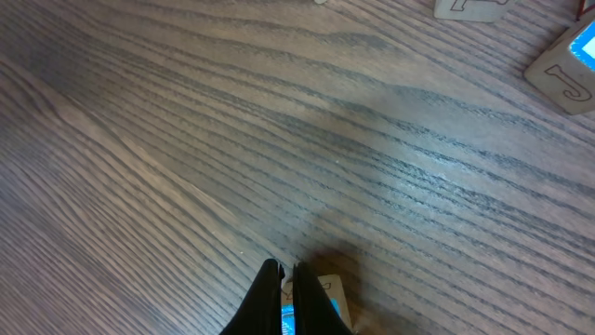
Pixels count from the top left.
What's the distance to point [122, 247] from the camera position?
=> 18cm.
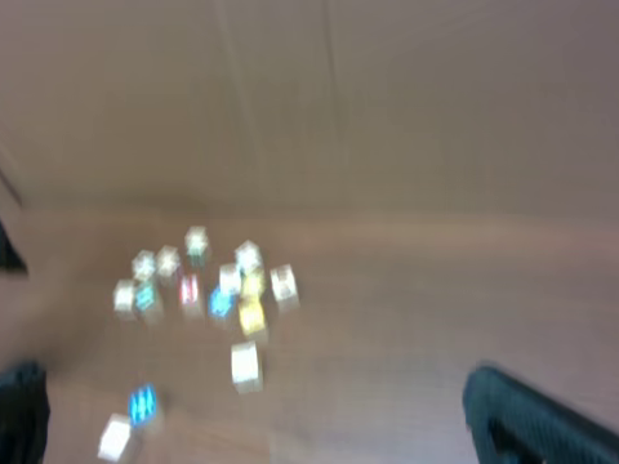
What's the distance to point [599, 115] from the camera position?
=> 52cm.
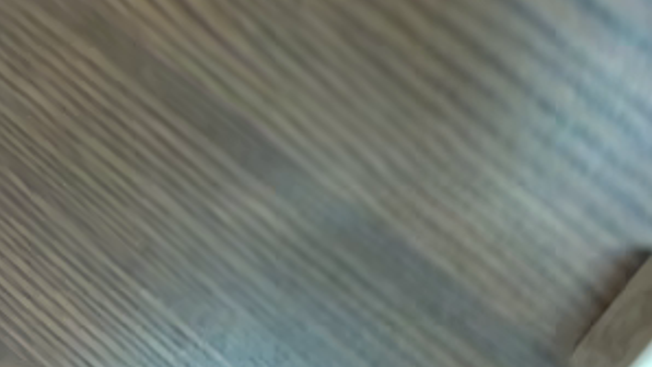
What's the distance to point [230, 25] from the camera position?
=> 17cm.
